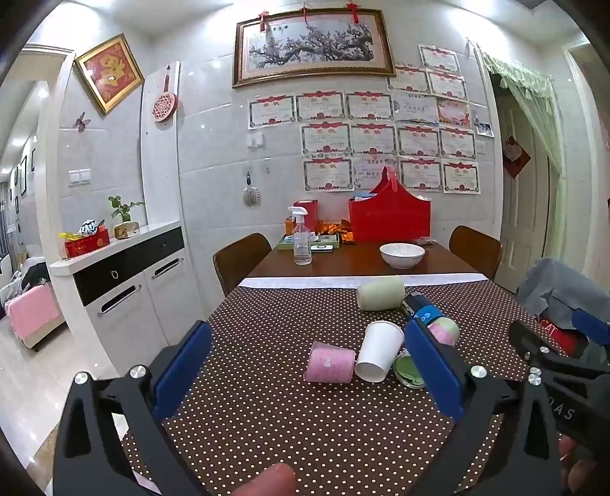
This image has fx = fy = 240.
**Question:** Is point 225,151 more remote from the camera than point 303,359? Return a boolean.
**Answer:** true

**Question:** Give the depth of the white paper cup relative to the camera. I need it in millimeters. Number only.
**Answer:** 331

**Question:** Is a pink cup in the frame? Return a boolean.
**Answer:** true

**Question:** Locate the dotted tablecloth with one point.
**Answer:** 267,420

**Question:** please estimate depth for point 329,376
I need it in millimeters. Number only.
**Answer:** 319

